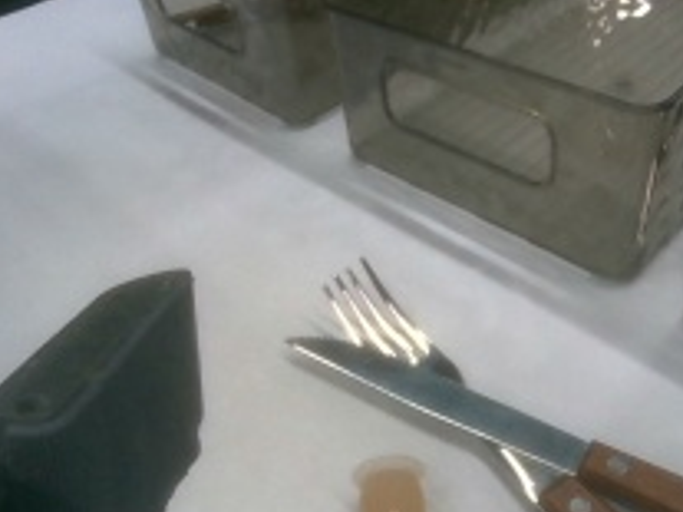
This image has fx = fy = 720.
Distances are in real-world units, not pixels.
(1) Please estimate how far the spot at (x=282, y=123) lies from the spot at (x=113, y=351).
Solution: ~314 mm
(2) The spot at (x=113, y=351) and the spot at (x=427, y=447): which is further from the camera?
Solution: the spot at (x=427, y=447)
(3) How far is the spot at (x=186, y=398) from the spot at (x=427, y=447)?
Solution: ~148 mm
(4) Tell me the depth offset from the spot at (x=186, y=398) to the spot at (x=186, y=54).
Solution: ~335 mm
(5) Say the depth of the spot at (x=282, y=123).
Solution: ~378 mm
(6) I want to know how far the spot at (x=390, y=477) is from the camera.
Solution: ~197 mm
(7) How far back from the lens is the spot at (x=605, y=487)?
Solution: ~196 mm
